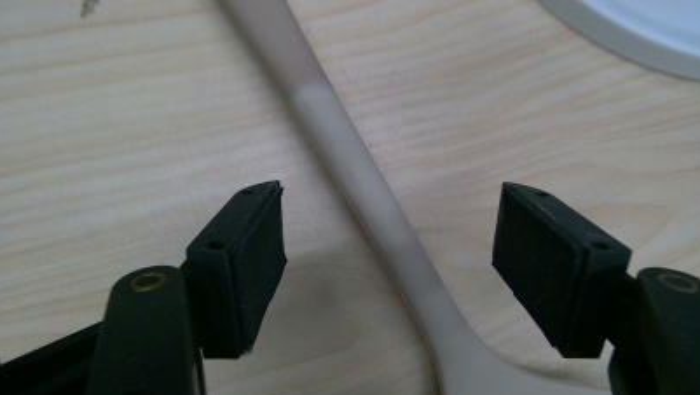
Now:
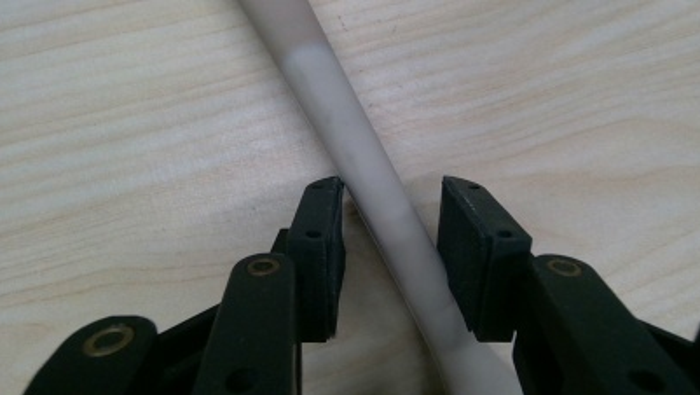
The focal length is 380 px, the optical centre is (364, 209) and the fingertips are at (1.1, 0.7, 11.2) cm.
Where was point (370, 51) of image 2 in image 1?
[370, 100]
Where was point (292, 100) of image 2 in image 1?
[302, 138]
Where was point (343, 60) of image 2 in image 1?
[346, 106]
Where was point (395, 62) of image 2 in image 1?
[390, 110]
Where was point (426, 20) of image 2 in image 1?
[416, 77]
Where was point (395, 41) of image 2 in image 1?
[391, 93]
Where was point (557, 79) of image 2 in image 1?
[522, 130]
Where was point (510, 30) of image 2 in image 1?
[484, 89]
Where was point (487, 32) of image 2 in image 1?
[466, 90]
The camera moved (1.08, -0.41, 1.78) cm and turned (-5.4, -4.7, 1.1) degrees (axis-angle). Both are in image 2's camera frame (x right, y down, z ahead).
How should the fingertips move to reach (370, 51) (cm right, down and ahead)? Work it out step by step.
Match in image 1: (370, 100)
Lens distortion: small
Without the rotation = (370, 100) rotated by (5.4, 4.7, -1.1) degrees = (399, 59)
Parallax in x = 399 - 370 = 29 px
Pixels from centre = 399 - 364 = 35 px
Depth = (focal length · move right - pixels from centre · move ahead) / parallax = (380 · 1.08 - 35 · 1.78) / 29 = (410.4 - 62.3) / 29 = 348.1 / 29 = 12.0 cm
Right of the camera = (x - centre x) · depth / focal length = (370 - 364) · 12.0 / 380 = 0.2 cm
Down from the camera = (y - centre y) · depth / focal length = (51 - 209) · 12.0 / 380 = -5.0 cm
Offset = (right, down, depth) - fingertips = (0.2, -5.0, 12.0) - (1.1, 0.7, 11.2) = (-0.9, -5.7, 0.8) cm
Between the fingers? no
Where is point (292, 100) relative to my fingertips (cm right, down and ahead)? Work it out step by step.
Match in image 1: (302, 138)
Lens distortion: small
Without the rotation = (302, 138) rotated by (5.4, 4.7, -1.1) degrees = (331, 102)
Parallax in x = 331 - 292 = 39 px
Pixels from centre = 331 - 364 = -33 px
Depth = (focal length · move right - pixels from centre · move ahead) / parallax = (380 · 1.08 - (-33) · 1.78) / 39 = (410.4 - (-58.74)) / 39 = 469.14 / 39 = 12.0 cm
Right of the camera = (x - centre x) · depth / focal length = (292 - 364) · 12.0 / 380 = -2.3 cm
Down from the camera = (y - centre y) · depth / focal length = (100 - 209) · 12.0 / 380 = -3.4 cm
Offset = (right, down, depth) - fingertips = (-2.3, -3.4, 12.0) - (1.1, 0.7, 11.2) = (-3.4, -4.1, 0.8) cm
Between the fingers? no
